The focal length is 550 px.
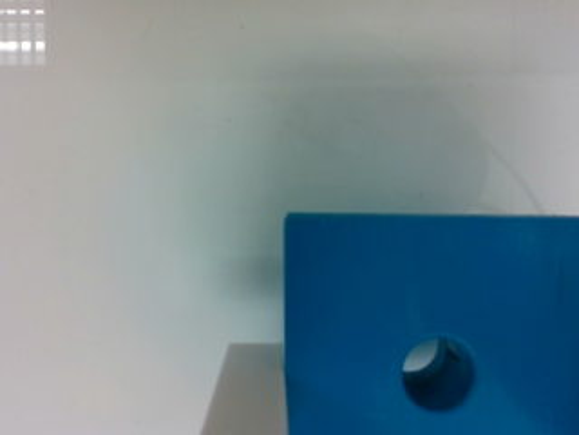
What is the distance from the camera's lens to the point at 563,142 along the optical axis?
0.176m

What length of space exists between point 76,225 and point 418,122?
11.2 centimetres

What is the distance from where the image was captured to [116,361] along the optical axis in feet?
0.581

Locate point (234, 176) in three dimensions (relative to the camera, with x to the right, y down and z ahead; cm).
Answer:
(-1.8, -1.2, 17.4)

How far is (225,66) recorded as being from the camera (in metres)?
0.172

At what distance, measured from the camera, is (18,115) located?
17.1cm

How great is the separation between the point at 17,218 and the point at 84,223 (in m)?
0.020

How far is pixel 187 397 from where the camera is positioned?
0.178 m

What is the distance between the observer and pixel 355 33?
172mm

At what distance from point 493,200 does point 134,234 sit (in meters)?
0.114

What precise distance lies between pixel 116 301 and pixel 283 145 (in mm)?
72

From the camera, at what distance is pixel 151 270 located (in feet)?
0.575

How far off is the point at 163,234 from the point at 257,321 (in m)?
0.041

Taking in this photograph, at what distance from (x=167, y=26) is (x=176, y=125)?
3.0 cm

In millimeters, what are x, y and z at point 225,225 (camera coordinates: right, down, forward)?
(-21, 3, 175)

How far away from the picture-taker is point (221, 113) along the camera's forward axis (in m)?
0.173

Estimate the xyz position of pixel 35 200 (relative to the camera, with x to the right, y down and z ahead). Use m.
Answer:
(-0.079, -0.005, 0.173)

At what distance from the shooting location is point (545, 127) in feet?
0.577
